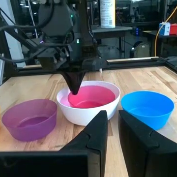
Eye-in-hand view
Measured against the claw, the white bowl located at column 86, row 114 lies left.
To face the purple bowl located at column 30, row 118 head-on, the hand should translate 19 centimeters to the left and 16 centimeters down.
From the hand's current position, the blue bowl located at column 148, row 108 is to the right.
